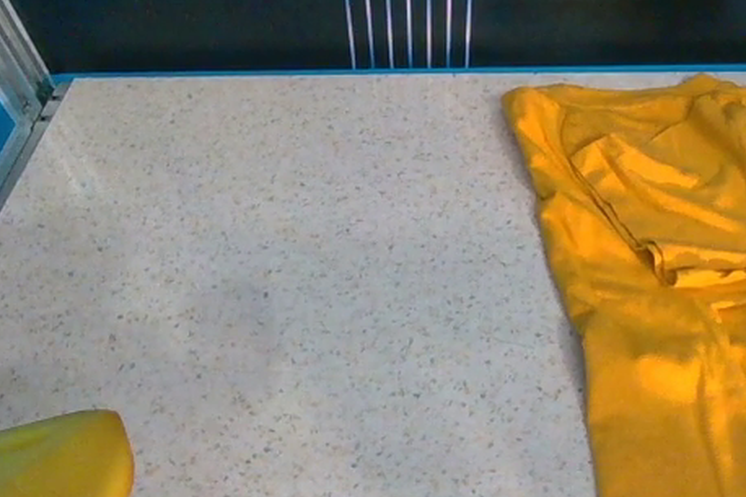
Which way should I jog the tool to line it up with the cloth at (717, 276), left or right? Return JSON. -> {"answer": "right"}
The cloth: still ahead of the fingertips after they advance 9 inches in the direction they face? Return JSON. -> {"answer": true}
